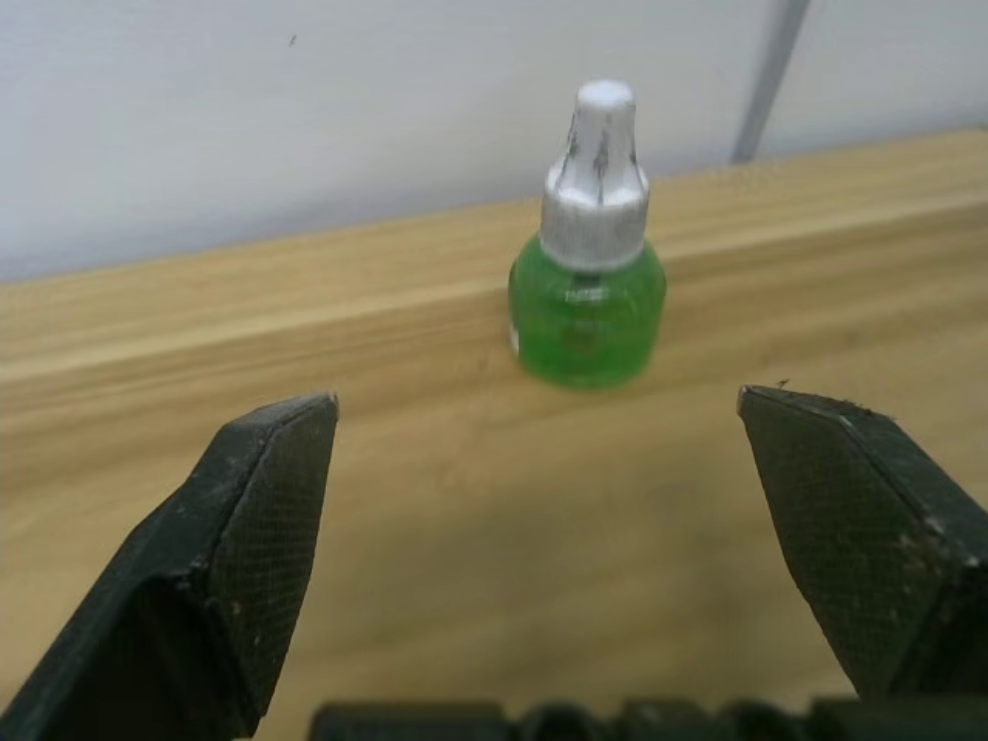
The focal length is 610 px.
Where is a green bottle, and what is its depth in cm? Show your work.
Pixel: (588, 278)
Endpoints: (588, 85), (588, 386)
Span in pixels = 386 - 85 = 301 px
Real span: about 7.8 cm
Depth = focal length * real span / span in pixels = 610 * 7.8 / 301 = 15.8 cm
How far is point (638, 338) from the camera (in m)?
0.165
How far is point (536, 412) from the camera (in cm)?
16.9
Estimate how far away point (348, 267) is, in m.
0.219
